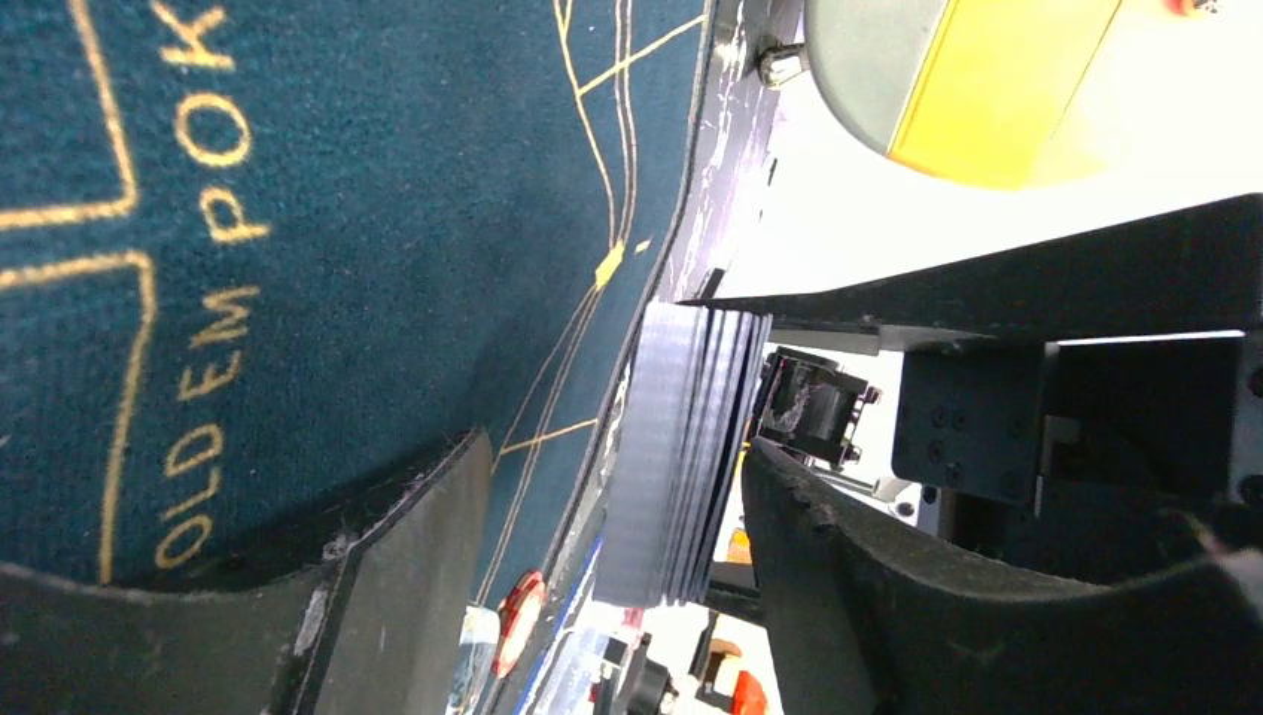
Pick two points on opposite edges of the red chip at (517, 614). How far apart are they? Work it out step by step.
Physical size ≈ 3.9 cm
Edge pixels: (493, 664), (539, 572)
Size in pixels = sqrt((539 - 493)^2 + (664 - 572)^2) = 103 px
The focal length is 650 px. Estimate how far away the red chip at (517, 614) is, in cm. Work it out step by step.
Distance from the camera = focal length * physical size / size in pixels = 650 * 3.9 / 103 = 24.6 cm
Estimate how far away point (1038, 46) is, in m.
0.347
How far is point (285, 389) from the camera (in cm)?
8.8
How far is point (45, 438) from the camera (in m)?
0.058
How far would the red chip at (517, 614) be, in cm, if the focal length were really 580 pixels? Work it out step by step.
Distance from the camera = focal length * physical size / size in pixels = 580 * 3.9 / 103 = 22.0 cm
